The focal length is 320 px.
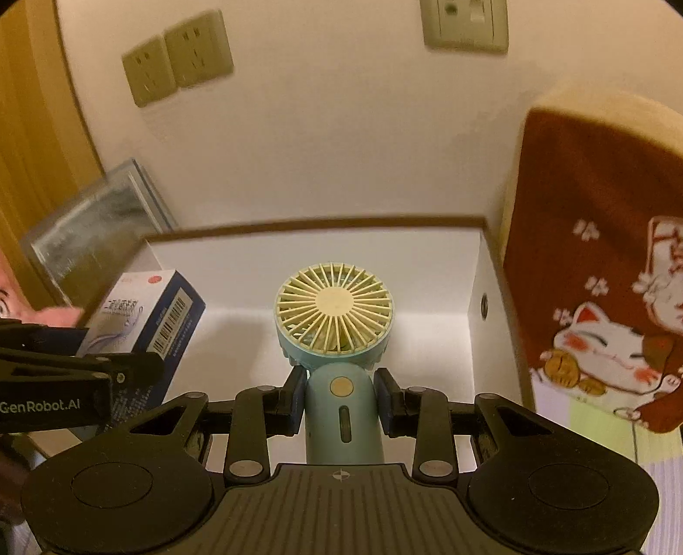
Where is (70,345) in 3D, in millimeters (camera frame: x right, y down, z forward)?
(-180, 41, 155)

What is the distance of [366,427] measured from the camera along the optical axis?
0.111 m

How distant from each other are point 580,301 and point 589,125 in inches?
4.75

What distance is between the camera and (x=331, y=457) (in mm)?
101

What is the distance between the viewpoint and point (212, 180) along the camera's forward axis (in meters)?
0.419

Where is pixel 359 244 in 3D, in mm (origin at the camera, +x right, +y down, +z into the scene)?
(15, -28, 276)

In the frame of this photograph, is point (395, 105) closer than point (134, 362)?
No

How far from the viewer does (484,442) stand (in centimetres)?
6.9

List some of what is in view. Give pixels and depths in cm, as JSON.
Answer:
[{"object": "small fan", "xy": [335, 340], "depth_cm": 14.3}]

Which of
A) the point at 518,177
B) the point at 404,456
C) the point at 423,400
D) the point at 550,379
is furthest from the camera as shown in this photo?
the point at 550,379

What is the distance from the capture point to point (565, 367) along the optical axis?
0.216 metres

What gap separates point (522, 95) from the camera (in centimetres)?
26.1

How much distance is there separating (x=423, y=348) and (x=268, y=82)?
0.332 meters

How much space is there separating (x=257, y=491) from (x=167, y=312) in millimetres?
158

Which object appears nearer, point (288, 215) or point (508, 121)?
point (508, 121)

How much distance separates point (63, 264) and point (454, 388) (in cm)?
51.7

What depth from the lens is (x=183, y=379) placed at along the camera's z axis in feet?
0.996

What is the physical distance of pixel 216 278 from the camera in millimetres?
334
